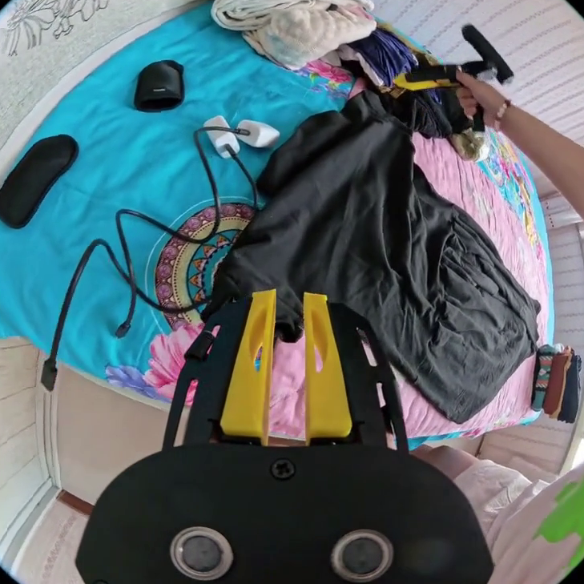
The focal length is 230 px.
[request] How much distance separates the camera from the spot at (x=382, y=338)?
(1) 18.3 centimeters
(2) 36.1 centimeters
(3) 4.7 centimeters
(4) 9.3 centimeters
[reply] (2) 36.1 centimeters
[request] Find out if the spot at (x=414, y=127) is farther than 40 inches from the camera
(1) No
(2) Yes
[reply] (1) No
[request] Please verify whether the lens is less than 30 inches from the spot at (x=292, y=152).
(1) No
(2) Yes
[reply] (2) Yes
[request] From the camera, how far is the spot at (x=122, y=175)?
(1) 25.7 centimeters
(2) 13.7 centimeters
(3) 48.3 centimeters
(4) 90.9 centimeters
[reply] (1) 25.7 centimeters
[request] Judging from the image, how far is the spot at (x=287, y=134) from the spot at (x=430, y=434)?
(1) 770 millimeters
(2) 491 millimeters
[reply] (1) 770 millimeters
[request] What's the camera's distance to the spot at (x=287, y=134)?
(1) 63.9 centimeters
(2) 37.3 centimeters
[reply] (2) 37.3 centimeters
